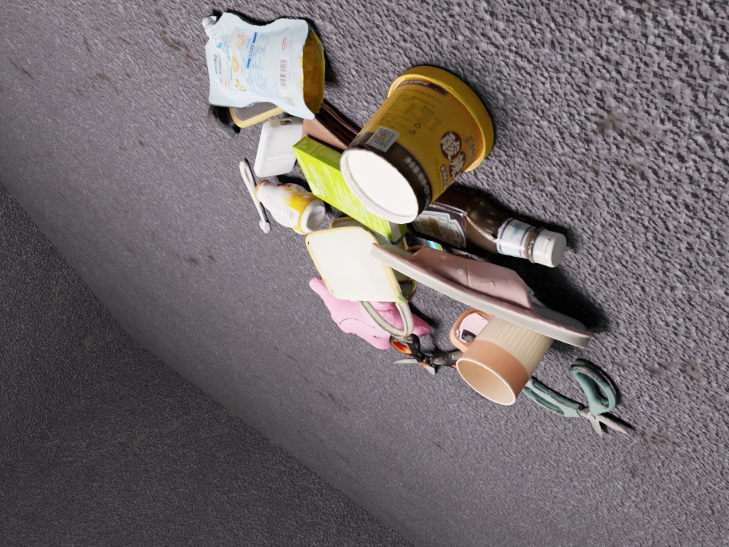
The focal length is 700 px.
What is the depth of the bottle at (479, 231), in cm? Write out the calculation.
Edge pixels: (428, 206), (563, 257)
Actual size across the line of sight: about 15.9 cm
Apparent size = sqrt((563 - 428)^2 + (257 - 206)^2) = 144 px
Depth = focal length * actual size / apparent size = 700 * 15.9 / 144 = 77.3 cm
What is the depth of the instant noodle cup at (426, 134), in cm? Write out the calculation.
Edge pixels: (353, 193), (473, 90)
Actual size across the line of sight: about 15.4 cm
Apparent size = sqrt((473 - 353)^2 + (193 - 90)^2) = 158 px
Depth = focal length * actual size / apparent size = 700 * 15.4 / 158 = 68.2 cm
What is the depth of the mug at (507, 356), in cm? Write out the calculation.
Edge pixels: (450, 332), (537, 367)
Actual size across the line of sight: about 11.7 cm
Apparent size = sqrt((537 - 450)^2 + (367 - 332)^2) = 94 px
Depth = focal length * actual size / apparent size = 700 * 11.7 / 94 = 87.1 cm
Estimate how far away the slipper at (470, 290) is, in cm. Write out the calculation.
Edge pixels: (373, 246), (591, 335)
Actual size across the line of sight: about 26.8 cm
Apparent size = sqrt((591 - 373)^2 + (335 - 246)^2) = 235 px
Depth = focal length * actual size / apparent size = 700 * 26.8 / 235 = 79.8 cm
